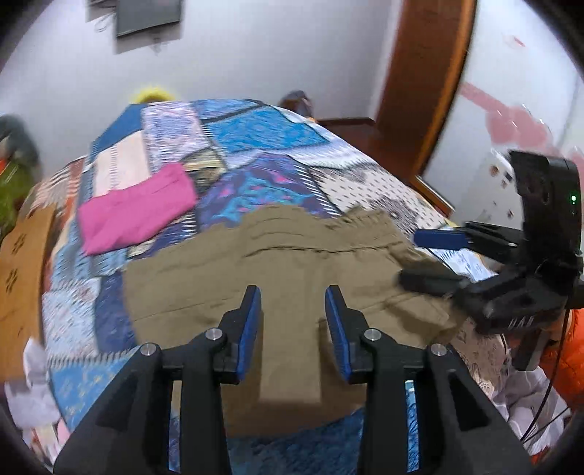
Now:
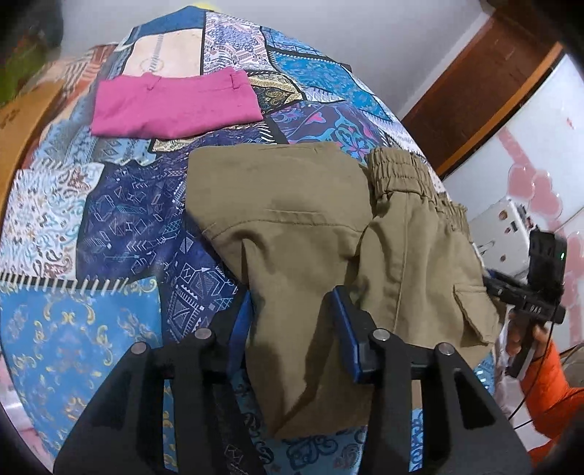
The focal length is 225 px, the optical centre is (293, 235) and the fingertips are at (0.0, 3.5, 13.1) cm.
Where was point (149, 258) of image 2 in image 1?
[136, 335]
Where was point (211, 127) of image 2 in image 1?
[163, 224]
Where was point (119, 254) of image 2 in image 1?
[120, 336]
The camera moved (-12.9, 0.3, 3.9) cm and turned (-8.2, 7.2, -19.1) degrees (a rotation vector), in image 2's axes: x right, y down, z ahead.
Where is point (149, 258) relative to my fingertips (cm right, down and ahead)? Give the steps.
In image 1: (136, 335)
Lens distortion: too large to triangulate
Estimated depth ~ 14.7 cm
Right of the camera ~ -11.1 cm
Down from the camera ~ 1.8 cm
From the fingertips = (right, down, depth) - fingertips = (-11.1, 1.8, 14.7) - (0.0, 3.5, 13.1) = (-11.1, -1.7, 1.6) cm
Between the fingers? no
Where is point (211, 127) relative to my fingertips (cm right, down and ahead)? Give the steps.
In image 1: (163, 224)
Lens distortion: too large to triangulate
Estimated depth ~ 26.5 cm
Right of the camera ~ -11.1 cm
Down from the camera ~ -14.6 cm
From the fingertips = (right, down, depth) - fingertips = (-11.1, -14.6, 26.5) - (0.0, 3.5, 13.1) = (-11.1, -18.1, 13.4) cm
Between the fingers? no
